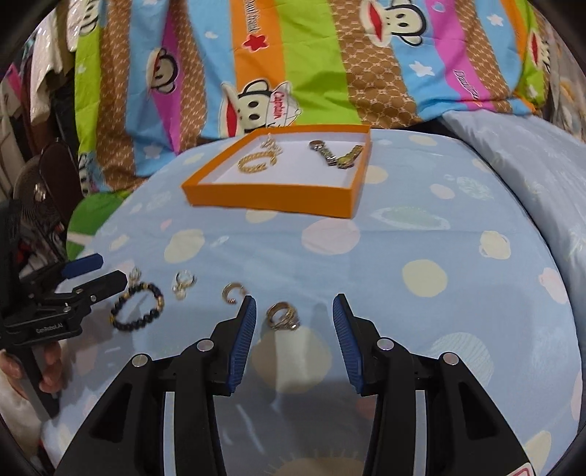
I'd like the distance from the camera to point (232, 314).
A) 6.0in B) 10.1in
A) 6.0in
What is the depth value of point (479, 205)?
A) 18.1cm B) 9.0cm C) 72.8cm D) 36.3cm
A) 18.1cm
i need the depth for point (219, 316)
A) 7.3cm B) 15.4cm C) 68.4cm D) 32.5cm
B) 15.4cm
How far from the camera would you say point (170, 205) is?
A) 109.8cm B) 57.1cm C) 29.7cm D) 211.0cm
C) 29.7cm
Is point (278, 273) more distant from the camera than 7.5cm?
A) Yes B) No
A) Yes
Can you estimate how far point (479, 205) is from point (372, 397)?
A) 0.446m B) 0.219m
B) 0.219m
